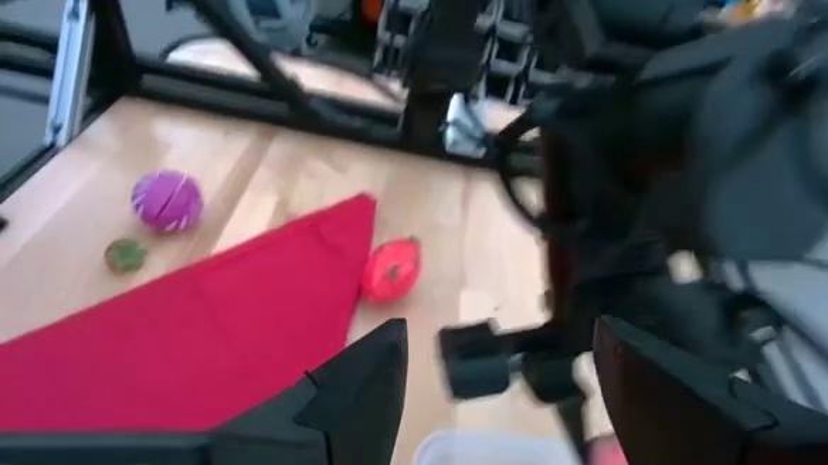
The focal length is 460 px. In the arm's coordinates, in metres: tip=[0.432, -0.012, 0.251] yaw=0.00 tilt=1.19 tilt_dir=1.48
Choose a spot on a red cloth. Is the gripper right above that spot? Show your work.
Red cloth: at (175, 355)
Where the gripper would land: below the image
Error right in the image ≈ -0.176 m
Error up in the image ≈ 0.132 m
Image right, in the arm's axes = (cos(yaw), sin(yaw)) = (cos(0.00), sin(0.00)) = (1.000, 0.000)
Image up, in the arm's axes = (-sin(yaw), cos(yaw)) = (0.000, 1.000)
Move = error right · image right + error up · image up = -0.176 · (1.000, 0.000) + 0.132 · (0.000, 1.000) = (-0.176, 0.132) m
Goal = tip + move = (0.432, -0.012) + (-0.176, 0.132) = (0.256, 0.120) m
Distance to move = √((-0.176)² + 0.132²) = 0.220 m
Lined up (within 0.02 m)? 0.220 ≥ 0.02, so no
